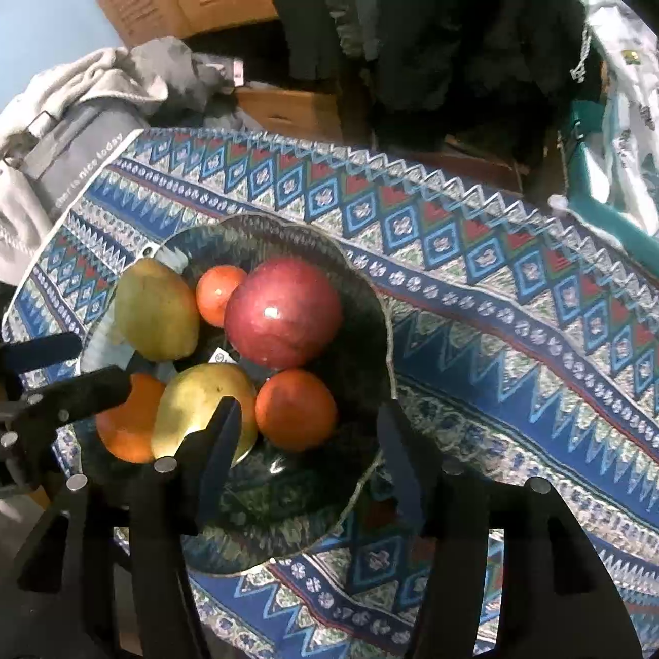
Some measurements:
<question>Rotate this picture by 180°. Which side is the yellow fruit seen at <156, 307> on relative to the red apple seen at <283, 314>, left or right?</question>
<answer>right</answer>
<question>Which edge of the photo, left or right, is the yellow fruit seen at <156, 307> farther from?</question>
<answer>right</answer>
